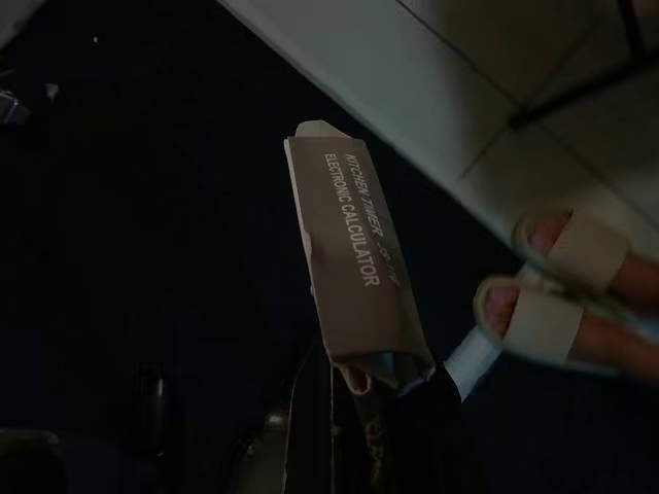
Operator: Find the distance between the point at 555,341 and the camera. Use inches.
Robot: 23.3 in.
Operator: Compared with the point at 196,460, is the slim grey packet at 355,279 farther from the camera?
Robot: Nope.
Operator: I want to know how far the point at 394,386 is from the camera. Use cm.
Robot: 6.8 cm.
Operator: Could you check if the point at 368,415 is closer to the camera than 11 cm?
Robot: Yep.
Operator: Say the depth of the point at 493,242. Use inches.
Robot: 26.6 in.
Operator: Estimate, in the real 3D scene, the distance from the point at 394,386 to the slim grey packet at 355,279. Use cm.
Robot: 1.9 cm.
